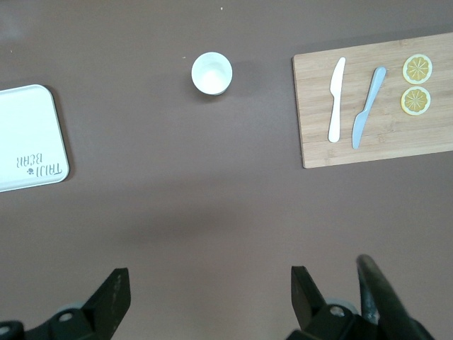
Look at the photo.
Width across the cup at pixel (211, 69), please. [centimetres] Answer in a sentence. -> The width of the cup at pixel (211, 69) is 7.7 cm.
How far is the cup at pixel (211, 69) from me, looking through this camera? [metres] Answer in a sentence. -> Relative to the camera, the cup at pixel (211, 69) sits at a depth of 0.539 m.
